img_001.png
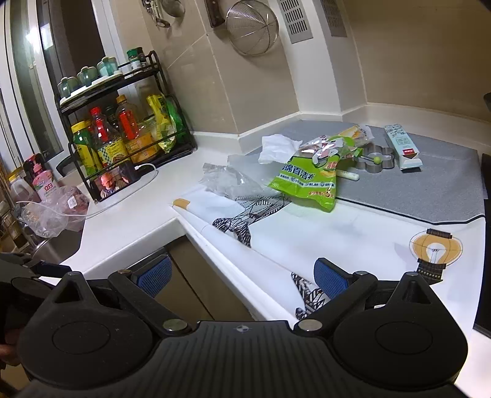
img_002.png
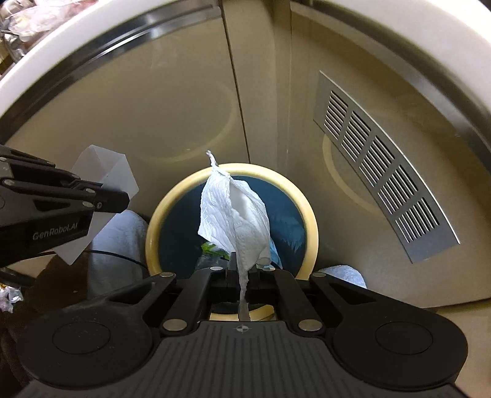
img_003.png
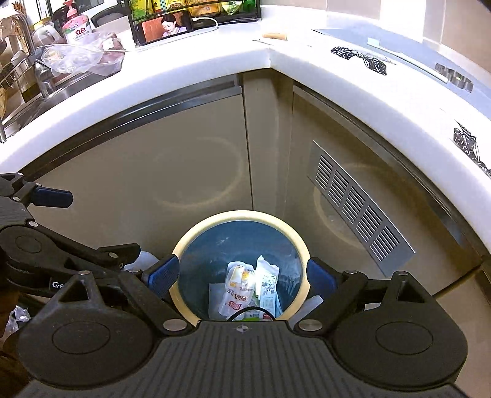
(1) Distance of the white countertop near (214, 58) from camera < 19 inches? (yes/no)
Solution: yes
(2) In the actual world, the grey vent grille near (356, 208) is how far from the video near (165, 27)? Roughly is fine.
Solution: My estimate is 27 inches.
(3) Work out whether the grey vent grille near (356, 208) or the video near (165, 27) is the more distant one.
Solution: That would be the video.
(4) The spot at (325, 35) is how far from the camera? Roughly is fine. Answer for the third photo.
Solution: Looks like 13 inches.
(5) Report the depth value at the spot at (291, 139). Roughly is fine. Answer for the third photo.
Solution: 17 inches from the camera.
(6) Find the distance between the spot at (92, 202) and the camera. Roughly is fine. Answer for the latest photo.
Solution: Around 15 inches.
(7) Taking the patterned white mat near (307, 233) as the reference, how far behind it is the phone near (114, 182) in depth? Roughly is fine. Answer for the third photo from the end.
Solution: Depth difference is 16 inches.
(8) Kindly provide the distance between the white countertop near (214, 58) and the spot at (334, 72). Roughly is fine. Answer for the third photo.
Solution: My estimate is 7 inches.
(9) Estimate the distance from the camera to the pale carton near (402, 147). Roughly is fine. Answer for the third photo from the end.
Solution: I'd estimate 13 inches.
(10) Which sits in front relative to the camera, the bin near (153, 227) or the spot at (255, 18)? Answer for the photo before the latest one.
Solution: That would be the spot at (255, 18).
